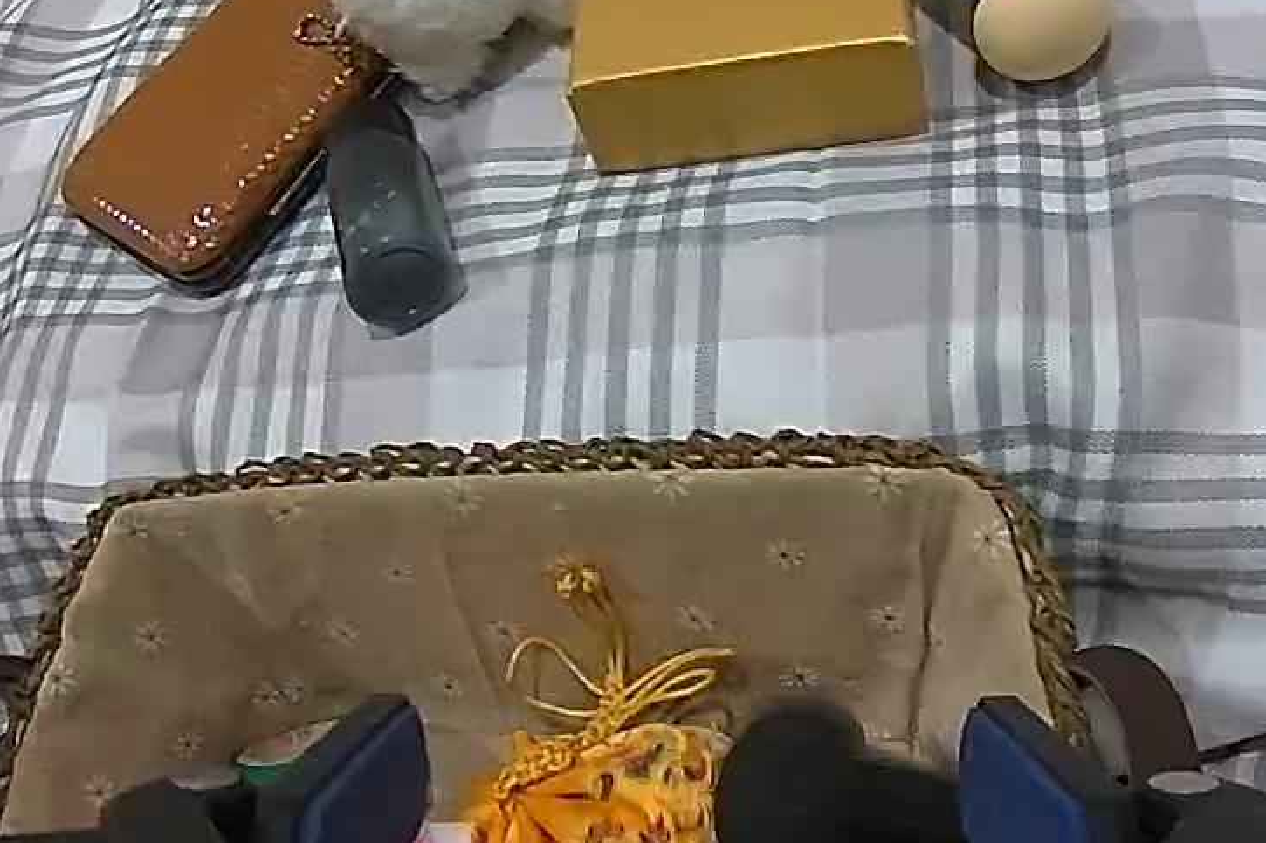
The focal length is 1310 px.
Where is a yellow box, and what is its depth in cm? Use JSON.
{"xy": [748, 6], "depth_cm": 30.9}
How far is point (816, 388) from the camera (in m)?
0.29
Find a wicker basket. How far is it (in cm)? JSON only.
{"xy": [599, 459], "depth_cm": 29.0}
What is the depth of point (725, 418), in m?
0.29
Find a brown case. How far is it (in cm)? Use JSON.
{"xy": [215, 128], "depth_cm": 35.6}
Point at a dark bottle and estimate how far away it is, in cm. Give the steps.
Pixel: (390, 215)
Edge pixels: (332, 225), (442, 197)
Size in the image = sqrt((442 - 332)^2 + (225 - 197)^2) = 114 px
Actual size: about 2.8 cm
Depth = focal length * actual size / size in the image = 1310 * 2.8 / 114 = 32.2 cm
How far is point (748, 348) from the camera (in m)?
0.29
